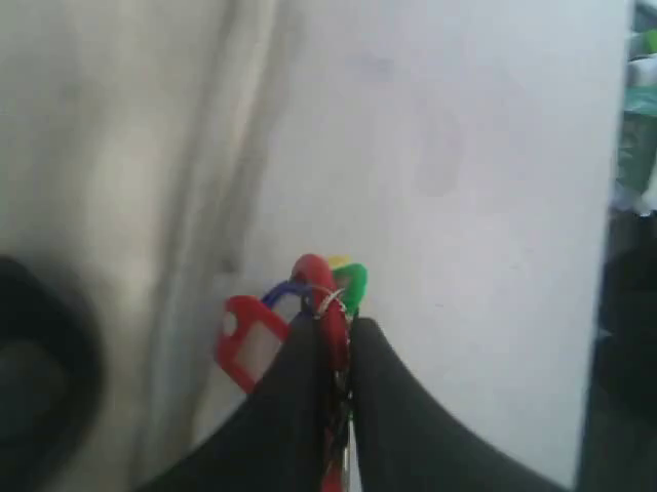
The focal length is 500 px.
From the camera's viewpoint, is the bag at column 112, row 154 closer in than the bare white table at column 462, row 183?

Yes

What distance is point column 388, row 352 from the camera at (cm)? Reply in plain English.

The camera is separated from point column 388, row 352 by 9.9 centimeters.

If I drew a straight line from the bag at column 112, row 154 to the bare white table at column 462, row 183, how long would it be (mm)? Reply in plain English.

The bag at column 112, row 154 and the bare white table at column 462, row 183 are 189 millimeters apart.

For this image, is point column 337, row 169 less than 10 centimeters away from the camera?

No

